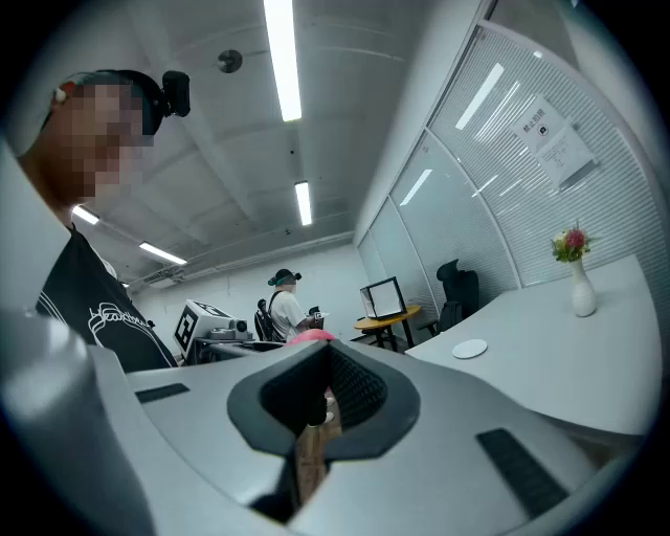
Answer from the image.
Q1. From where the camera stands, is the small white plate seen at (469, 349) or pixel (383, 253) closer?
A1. small white plate seen at (469, 349)

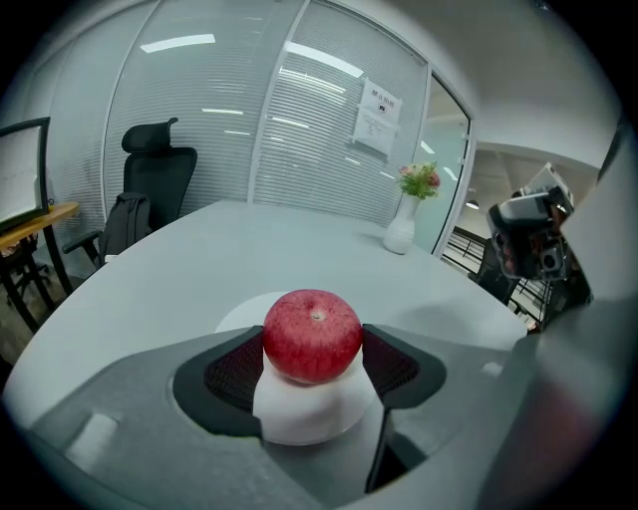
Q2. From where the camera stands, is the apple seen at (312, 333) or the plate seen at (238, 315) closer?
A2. apple

